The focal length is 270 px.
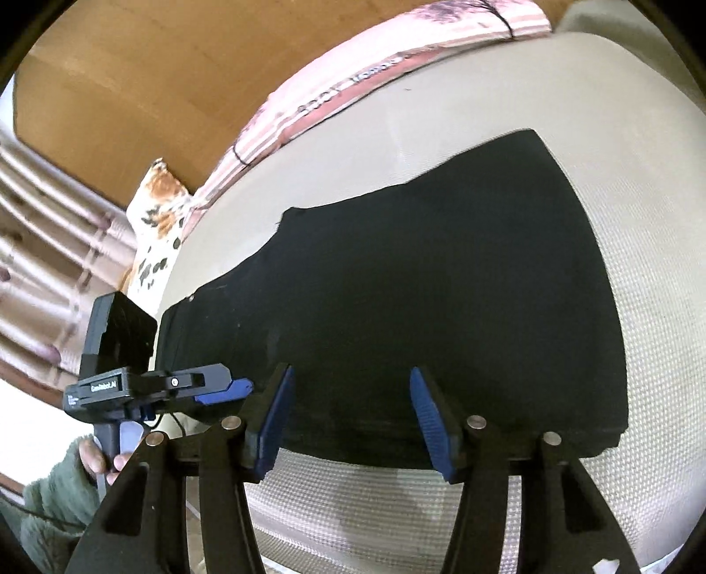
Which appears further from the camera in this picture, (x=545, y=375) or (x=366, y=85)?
(x=366, y=85)

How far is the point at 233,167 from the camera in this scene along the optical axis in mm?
541

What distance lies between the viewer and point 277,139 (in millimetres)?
470

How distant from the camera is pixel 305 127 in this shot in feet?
1.450

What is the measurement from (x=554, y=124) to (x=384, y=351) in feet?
0.812

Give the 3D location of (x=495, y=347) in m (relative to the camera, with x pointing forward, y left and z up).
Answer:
(0.128, -0.077, -0.026)

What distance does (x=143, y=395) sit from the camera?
0.134m

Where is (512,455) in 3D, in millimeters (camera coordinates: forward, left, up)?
(60, -48, -46)

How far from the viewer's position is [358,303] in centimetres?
19.7

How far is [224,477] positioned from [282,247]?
257 millimetres

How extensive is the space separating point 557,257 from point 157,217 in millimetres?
1137

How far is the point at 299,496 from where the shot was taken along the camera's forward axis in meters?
0.165

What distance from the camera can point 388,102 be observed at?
328 mm

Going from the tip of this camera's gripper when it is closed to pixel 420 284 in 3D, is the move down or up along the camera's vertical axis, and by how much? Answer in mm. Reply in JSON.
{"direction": "up", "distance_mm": 46}

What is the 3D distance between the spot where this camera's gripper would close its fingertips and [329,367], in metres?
0.064

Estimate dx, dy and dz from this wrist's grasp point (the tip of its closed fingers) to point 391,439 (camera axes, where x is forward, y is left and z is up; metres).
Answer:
(0.016, -0.023, -0.047)

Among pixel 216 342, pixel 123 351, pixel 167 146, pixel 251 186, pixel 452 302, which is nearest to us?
pixel 452 302

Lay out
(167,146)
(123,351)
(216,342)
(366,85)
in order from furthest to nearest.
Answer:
(167,146)
(366,85)
(216,342)
(123,351)

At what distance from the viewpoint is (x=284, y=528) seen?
160mm

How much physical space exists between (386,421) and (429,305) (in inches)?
2.98

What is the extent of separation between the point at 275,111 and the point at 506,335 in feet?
1.732

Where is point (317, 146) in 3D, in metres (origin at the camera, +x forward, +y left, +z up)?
(0.394, 0.056, 0.247)

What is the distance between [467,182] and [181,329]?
0.395 m

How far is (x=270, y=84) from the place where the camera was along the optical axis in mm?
503

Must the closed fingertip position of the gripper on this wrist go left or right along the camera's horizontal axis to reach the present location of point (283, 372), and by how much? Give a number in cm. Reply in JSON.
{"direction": "left", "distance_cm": 2.8}

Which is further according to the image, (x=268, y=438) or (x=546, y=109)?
(x=546, y=109)
